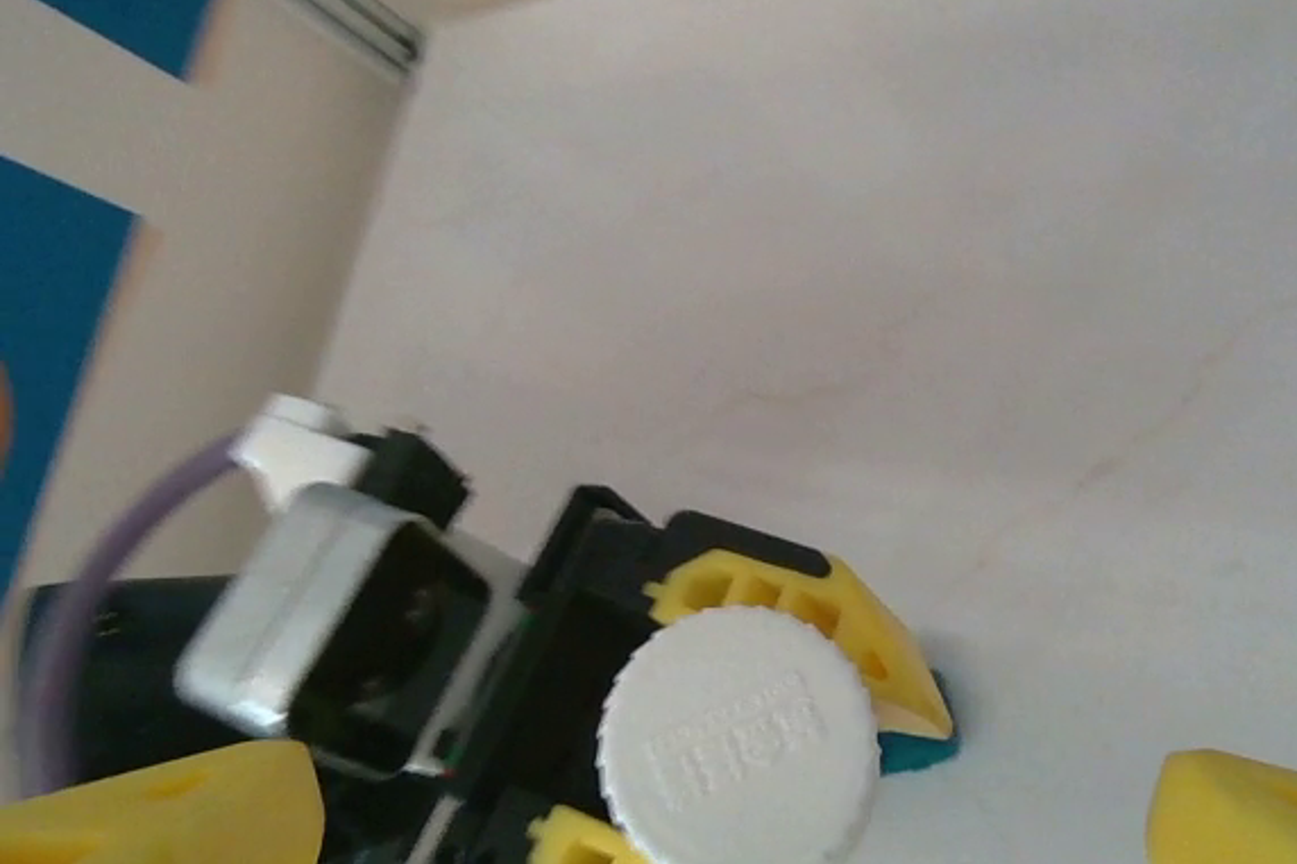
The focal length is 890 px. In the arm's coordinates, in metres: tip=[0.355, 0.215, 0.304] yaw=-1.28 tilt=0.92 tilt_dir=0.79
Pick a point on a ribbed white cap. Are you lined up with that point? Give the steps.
Ribbed white cap: at (738, 729)
Spot straight below the gripper: (863, 780)
Gap right in the picture ≈ -0.017 m
Gap up in the picture ≈ 0.007 m
Picture right, in the arm's axes = (cos(yaw), sin(yaw)) = (cos(-1.28), sin(-1.28)) = (0.287, -0.958)
Picture up, in the arm's axes = (-sin(yaw), cos(yaw)) = (0.958, 0.287)
Move = gap right × picture right + gap up × picture up = -0.017 × (0.287, -0.958) + 0.007 × (0.958, 0.287) = (0.002, 0.018) m
Target = tip + move = (0.355, 0.215) + (0.002, 0.018) = (0.357, 0.233) m
Length of the move = √(0.002² + 0.018²) = 0.018 m
Lined up (within 0.02 m)? 0.018 < 0.02, so yes
